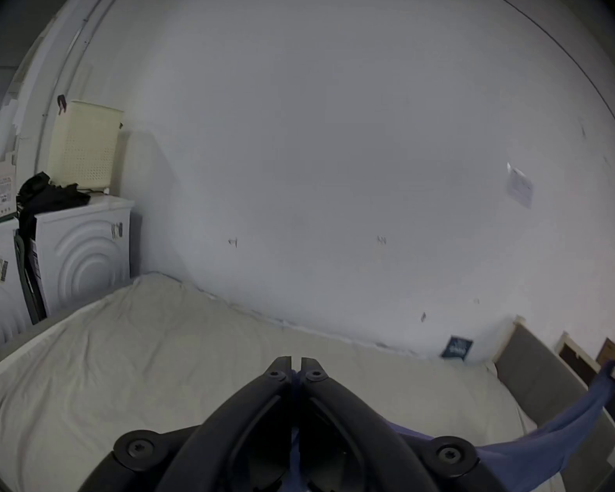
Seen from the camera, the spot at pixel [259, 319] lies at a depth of 91cm.
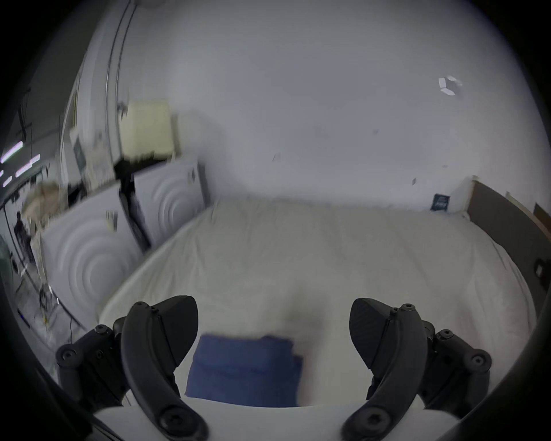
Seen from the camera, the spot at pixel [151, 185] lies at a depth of 74cm.
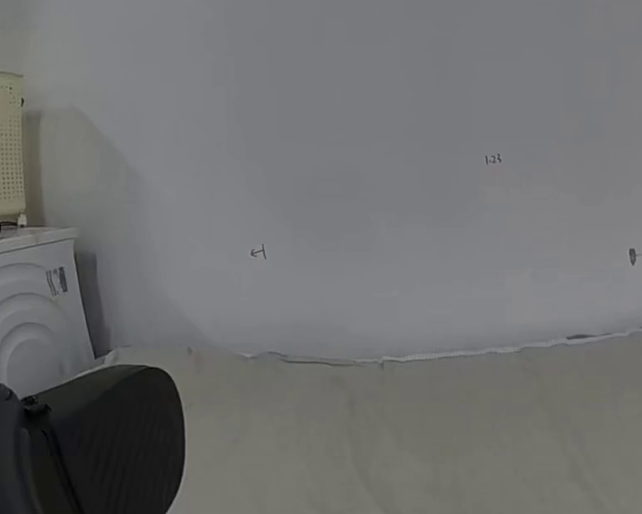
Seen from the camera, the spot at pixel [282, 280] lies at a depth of 131cm.
